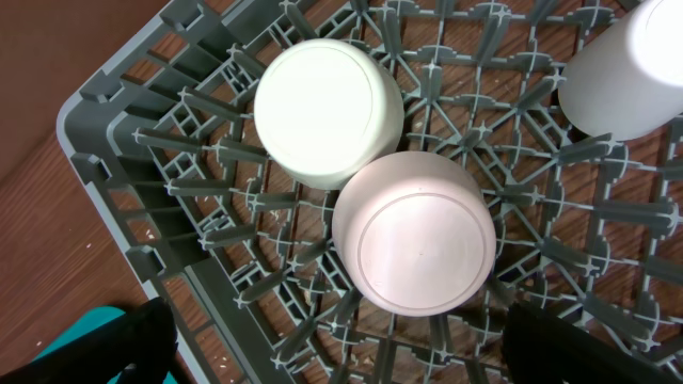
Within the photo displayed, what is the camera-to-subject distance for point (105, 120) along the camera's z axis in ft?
1.03

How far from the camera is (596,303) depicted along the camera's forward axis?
0.869 ft

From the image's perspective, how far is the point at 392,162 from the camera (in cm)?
23.8

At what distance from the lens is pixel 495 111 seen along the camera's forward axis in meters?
0.30

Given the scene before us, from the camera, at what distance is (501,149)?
292 millimetres

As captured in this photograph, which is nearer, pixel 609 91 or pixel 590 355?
pixel 590 355

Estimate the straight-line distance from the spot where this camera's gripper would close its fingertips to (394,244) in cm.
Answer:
13.0

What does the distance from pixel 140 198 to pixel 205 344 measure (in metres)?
0.17

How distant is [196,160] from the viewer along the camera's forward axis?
13.86 inches

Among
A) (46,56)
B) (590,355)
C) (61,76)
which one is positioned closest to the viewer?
(590,355)

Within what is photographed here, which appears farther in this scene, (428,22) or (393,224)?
(428,22)

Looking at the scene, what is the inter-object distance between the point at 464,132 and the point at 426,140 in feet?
0.11

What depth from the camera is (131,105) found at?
1.058 feet

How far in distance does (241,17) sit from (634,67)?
11.33 inches

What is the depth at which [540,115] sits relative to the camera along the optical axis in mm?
285

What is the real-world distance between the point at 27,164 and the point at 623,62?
59.4cm

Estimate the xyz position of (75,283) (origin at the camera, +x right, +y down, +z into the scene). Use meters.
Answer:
(-0.313, 0.110, 0.407)

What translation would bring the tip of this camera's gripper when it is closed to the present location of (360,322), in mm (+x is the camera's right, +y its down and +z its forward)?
(21, 91, 235)

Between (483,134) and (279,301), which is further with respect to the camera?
(279,301)

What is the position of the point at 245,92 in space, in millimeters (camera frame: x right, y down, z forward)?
(-90, -96, 338)

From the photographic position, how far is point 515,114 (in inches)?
11.35

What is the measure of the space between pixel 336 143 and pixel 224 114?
0.455 feet

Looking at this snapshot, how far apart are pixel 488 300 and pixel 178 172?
1.057 ft

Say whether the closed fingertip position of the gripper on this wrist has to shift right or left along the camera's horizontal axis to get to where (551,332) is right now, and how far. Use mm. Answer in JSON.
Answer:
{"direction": "right", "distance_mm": 47}

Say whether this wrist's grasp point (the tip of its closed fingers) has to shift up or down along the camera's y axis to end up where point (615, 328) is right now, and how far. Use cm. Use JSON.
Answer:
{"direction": "down", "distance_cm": 6.1}

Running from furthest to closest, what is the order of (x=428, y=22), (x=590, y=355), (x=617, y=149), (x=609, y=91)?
(x=428, y=22) → (x=617, y=149) → (x=609, y=91) → (x=590, y=355)

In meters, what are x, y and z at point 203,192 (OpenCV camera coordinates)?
(-0.120, 0.002, 0.308)
